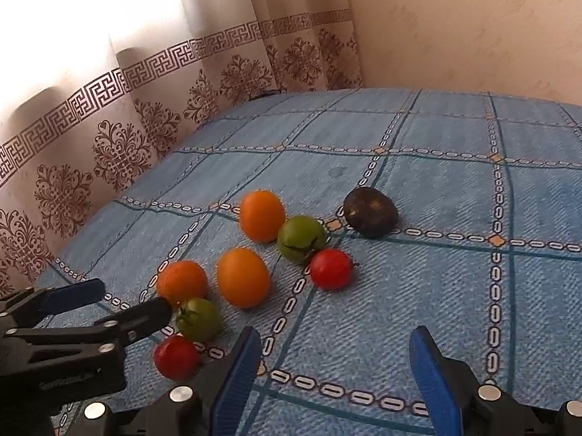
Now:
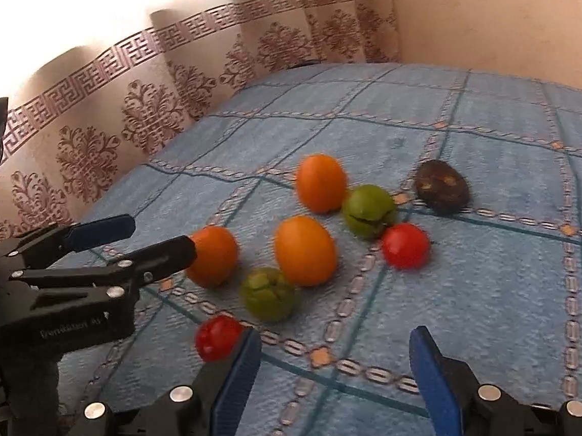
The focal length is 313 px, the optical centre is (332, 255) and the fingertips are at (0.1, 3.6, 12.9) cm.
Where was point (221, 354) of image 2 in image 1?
[178, 369]
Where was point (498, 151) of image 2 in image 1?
[434, 170]
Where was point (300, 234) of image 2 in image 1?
[238, 265]
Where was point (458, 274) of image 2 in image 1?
[381, 291]
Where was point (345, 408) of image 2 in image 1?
[276, 411]
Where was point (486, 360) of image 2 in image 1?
[403, 367]
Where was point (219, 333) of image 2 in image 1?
[174, 351]
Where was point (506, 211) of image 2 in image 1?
[433, 228]
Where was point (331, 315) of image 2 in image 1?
[266, 332]
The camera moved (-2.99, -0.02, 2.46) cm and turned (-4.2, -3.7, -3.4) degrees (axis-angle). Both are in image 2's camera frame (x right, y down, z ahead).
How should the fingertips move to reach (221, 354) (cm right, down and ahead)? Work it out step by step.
In image 1: (178, 369)
Lens distortion: too large to triangulate
Estimated depth ≈ 14.2 cm
Right of the camera ≈ -5.4 cm
Down from the camera ≈ 4.9 cm
From the fingertips = (right, down, depth) − fingertips = (-5.4, 4.9, 14.2) − (0.1, 3.6, 12.9) = (-5.5, 1.3, 1.3) cm
Between the fingers? no
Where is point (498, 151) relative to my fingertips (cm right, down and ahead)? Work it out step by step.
In image 1: (434, 170)
Lens distortion: too large to triangulate
Estimated depth ≈ 24.4 cm
Right of the camera ≈ 15.1 cm
Down from the camera ≈ -9.5 cm
From the fingertips = (right, down, depth) − fingertips = (15.1, -9.5, 24.4) − (0.1, 3.6, 12.9) = (15.0, -13.1, 11.5) cm
Between the fingers? no
